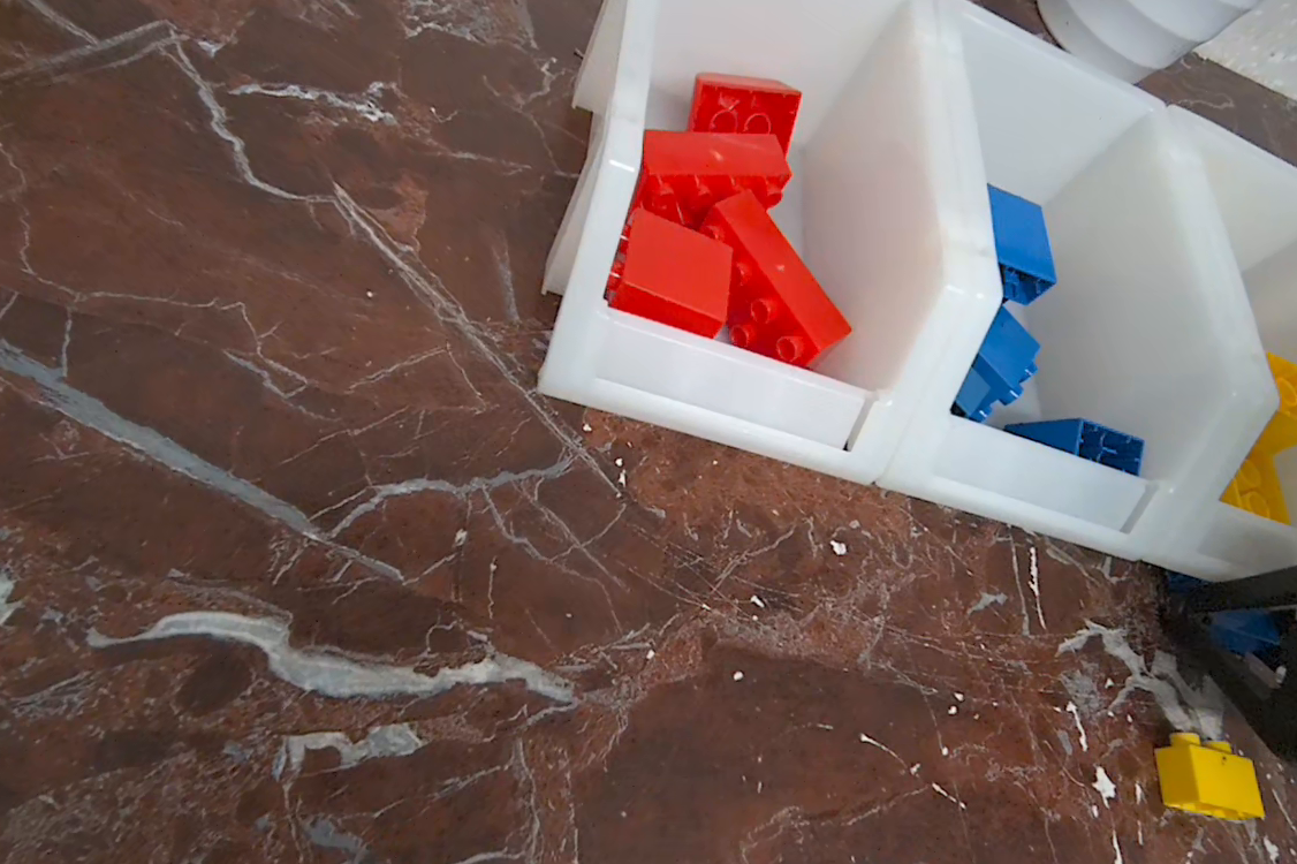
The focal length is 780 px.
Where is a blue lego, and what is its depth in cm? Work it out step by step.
Location: (1022, 229)
Opposite edges: (1013, 194), (1033, 299)
Apparent span = √((1033 - 1013)² + (299 - 194)²) = 107 px
Actual span ≈ 4.2 cm
Depth = focal length · actual span / apparent span = 780 · 4.2 / 107 = 30.6 cm
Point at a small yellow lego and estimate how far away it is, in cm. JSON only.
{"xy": [1206, 777], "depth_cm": 28.5}
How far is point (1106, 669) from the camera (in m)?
0.307
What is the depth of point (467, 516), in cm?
24.2
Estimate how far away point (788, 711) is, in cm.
25.4
